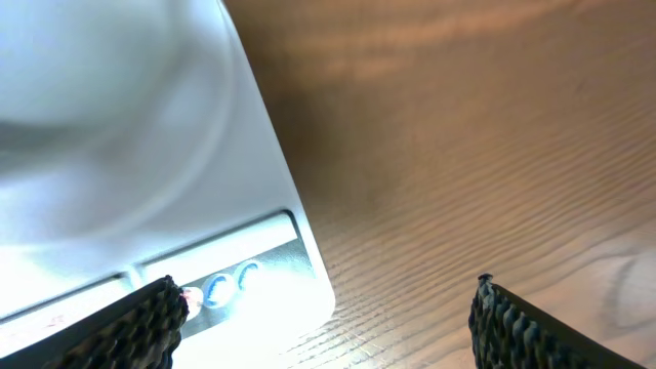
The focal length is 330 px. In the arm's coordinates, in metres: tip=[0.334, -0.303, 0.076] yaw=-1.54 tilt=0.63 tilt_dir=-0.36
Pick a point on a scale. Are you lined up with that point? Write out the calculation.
Scale: at (255, 195)
Going straight down, the gripper lands at: (292, 271)
Error right in the image ≈ -0.018 m
Error up in the image ≈ 0.035 m
Image right, in the arm's axes = (cos(yaw), sin(yaw)) = (cos(-1.54), sin(-1.54)) = (0.031, -1.000)
Image up, in the arm's axes = (-sin(yaw), cos(yaw)) = (1.000, 0.031)
Move = error right * image right + error up * image up = -0.018 * (0.031, -1.000) + 0.035 * (1.000, 0.031) = (0.034, 0.019) m
Goal = tip + move = (0.334, -0.303) + (0.034, 0.019) = (0.368, -0.284) m
Distance to move = sqrt(0.034^2 + 0.019^2) = 0.039 m
Lined up (within 0.02 m)? 0.039 >= 0.02, so no
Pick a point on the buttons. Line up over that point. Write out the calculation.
Buttons: at (231, 289)
Going straight down, the gripper lands at: (292, 271)
Error right in the image ≈ -0.027 m
Error up in the image ≈ -0.007 m
Image right, in the arm's axes = (cos(yaw), sin(yaw)) = (cos(-1.54), sin(-1.54)) = (0.031, -1.000)
Image up, in the arm's axes = (-sin(yaw), cos(yaw)) = (1.000, 0.031)
Move = error right * image right + error up * image up = -0.027 * (0.031, -1.000) + (-0.007) * (1.000, 0.031) = (-0.008, 0.027) m
Goal = tip + move = (0.334, -0.303) + (-0.008, 0.027) = (0.326, -0.276) m
Distance to move = sqrt((-0.008)^2 + 0.027^2) = 0.028 m
Lined up to begin with (within 0.02 m)? 0.028 >= 0.02, so no
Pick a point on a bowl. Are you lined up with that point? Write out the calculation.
Bowl: at (83, 62)
Going straight down, the gripper lands at: (292, 271)
Error right in the image ≈ -0.083 m
Error up in the image ≈ 0.080 m
Image right, in the arm's axes = (cos(yaw), sin(yaw)) = (cos(-1.54), sin(-1.54)) = (0.031, -1.000)
Image up, in the arm's axes = (-sin(yaw), cos(yaw)) = (1.000, 0.031)
Move = error right * image right + error up * image up = -0.083 * (0.031, -1.000) + 0.080 * (1.000, 0.031) = (0.077, 0.085) m
Goal = tip + move = (0.334, -0.303) + (0.077, 0.085) = (0.411, -0.218) m
Distance to move = sqrt(0.077^2 + 0.085^2) = 0.115 m
Lined up (within 0.02 m)? 0.115 >= 0.02, so no
